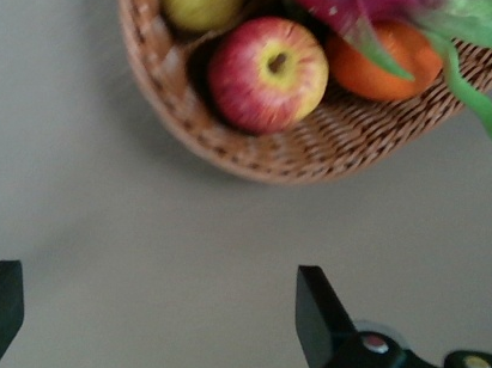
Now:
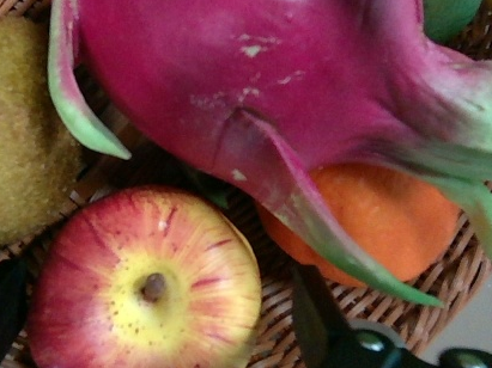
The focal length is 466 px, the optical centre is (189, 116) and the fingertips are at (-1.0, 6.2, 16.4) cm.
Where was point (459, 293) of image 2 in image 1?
[430, 119]
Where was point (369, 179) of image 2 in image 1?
[394, 34]
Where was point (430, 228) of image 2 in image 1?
[420, 70]
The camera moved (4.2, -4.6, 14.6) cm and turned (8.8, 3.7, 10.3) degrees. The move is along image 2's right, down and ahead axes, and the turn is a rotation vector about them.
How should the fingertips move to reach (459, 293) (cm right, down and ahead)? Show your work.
Same point in image 1: (430, 119)
Lens distortion: small
Without the rotation = (430, 119) rotated by (-8.8, -3.7, -10.3) degrees = (397, 150)
Disparity in y = 150 − 293 = -143 px
Pixels from centre = 150 − 116 = 34 px
Depth = (focal length × move down − pixels from centre × move ahead) / disparity = (466 × (-4.6) − 34 × 14.6) / (-143) = (-2143.6 − 496.4) / (-143) = -2640 / (-143) = 18.5 cm
Right of the camera ≈ 10.9 cm
Down from the camera ≈ 7.1 cm
From the fingertips = (right, down, depth) − fingertips = (10.9, 7.1, 18.5) − (-1.0, 6.2, 16.4) = (11.9, 0.9, 2.1) cm
Between the fingers? no
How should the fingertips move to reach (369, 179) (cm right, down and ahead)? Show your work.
Same point in image 1: (394, 34)
Lens distortion: small
Without the rotation = (394, 34) rotated by (-8.8, -3.7, -10.3) degrees = (345, 76)
Disparity in y = 76 − 179 = -103 px
Pixels from centre = 76 − 116 = -40 px
Depth = (focal length × move down − pixels from centre × move ahead) / disparity = (466 × (-4.6) − (-40) × 14.6) / (-103) = (-2143.6 − (-584)) / (-103) = -1559.6 / (-103) = 15.1 cm
Right of the camera = (x − centre x) × depth / focal length = (369 − 189) × 15.1 / 466 = 5.8 cm
Down from the camera = (y − centre y) × depth / focal length = (179 − 116) × 15.1 / 466 = 2.0 cm
From the fingertips = (right, down, depth) − fingertips = (5.8, 2.0, 15.1) − (-1.0, 6.2, 16.4) = (6.8, -4.2, -1.3) cm
Between the fingers? no
